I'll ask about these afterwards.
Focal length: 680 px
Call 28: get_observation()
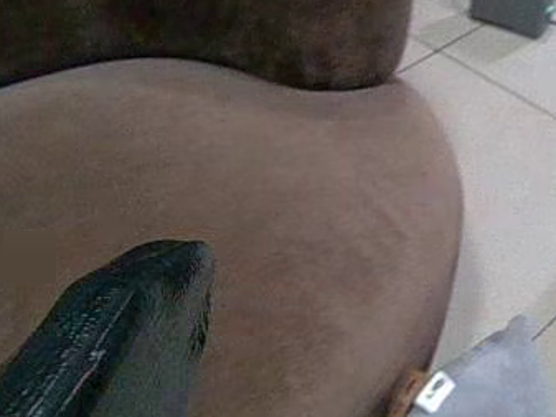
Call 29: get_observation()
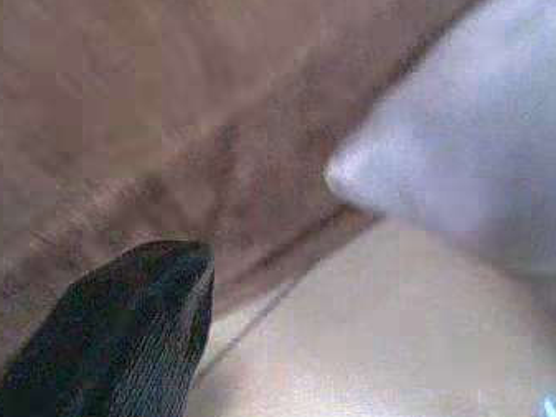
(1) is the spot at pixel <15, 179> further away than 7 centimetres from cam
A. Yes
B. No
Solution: A. Yes
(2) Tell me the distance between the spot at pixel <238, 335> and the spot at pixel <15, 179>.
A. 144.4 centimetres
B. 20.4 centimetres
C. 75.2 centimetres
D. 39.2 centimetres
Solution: D. 39.2 centimetres
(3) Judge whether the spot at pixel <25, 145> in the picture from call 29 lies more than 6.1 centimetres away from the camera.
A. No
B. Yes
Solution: B. Yes
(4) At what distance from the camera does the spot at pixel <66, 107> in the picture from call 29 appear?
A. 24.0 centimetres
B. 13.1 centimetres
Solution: B. 13.1 centimetres
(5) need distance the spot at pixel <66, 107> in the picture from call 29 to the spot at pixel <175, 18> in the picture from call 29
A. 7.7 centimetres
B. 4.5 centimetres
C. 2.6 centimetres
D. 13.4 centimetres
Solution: C. 2.6 centimetres
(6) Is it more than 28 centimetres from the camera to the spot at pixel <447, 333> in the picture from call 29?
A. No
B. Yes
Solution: B. Yes
